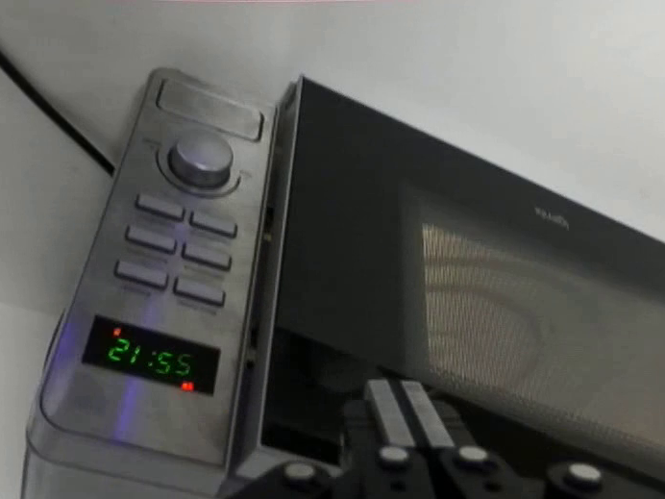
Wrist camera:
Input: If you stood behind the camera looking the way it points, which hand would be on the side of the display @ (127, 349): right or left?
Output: left
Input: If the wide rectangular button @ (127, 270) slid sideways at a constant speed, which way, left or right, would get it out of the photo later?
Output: right
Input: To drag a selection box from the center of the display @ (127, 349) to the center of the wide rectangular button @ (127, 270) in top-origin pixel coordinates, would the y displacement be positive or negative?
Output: negative
